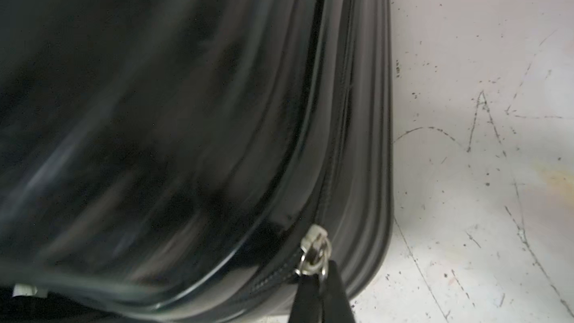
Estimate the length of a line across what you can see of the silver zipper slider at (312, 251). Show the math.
Physical span ≈ 1.0 cm
Opposite edges: (301, 249), (330, 255)
Apparent span = √((330 - 301)² + (255 - 249)²) = 30 px
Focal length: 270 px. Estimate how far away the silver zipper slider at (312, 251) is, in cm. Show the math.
Depth = focal length × physical span / apparent span = 270 × 1.0 / 30 = 9.0 cm
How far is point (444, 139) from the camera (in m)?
0.217
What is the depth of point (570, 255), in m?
0.159
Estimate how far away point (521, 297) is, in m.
0.162
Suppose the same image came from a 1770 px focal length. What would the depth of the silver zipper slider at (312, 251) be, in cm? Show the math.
Depth = focal length × physical span / apparent span = 1770 × 1.0 / 30 = 59.0 cm
